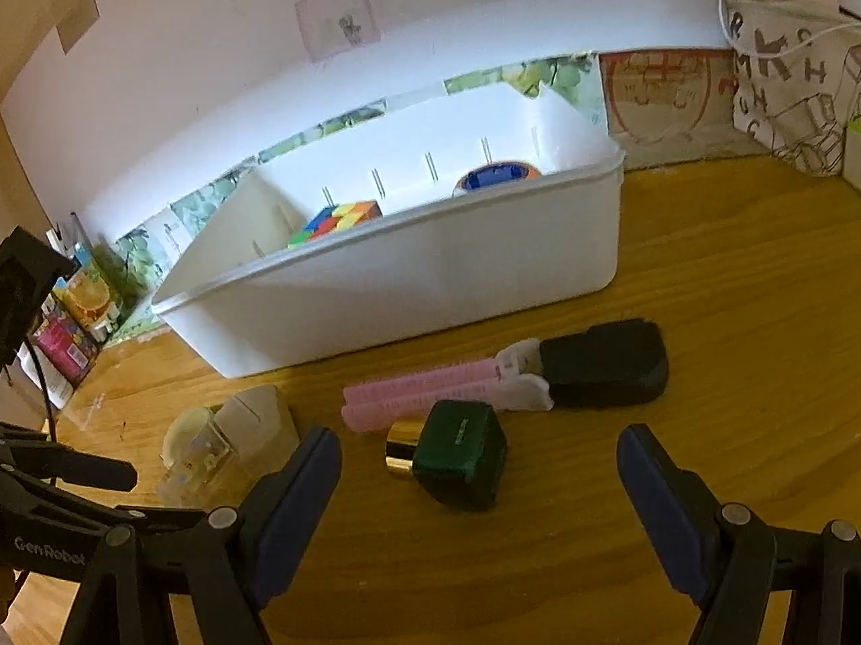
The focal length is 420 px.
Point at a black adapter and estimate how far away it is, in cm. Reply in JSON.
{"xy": [601, 362], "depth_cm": 17.7}
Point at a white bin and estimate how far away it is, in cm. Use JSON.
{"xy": [406, 282], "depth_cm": 21.6}
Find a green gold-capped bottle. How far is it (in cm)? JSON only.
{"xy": [454, 456], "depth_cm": 14.6}
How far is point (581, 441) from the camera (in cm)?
17.6
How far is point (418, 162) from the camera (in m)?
0.396
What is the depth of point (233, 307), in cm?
21.2
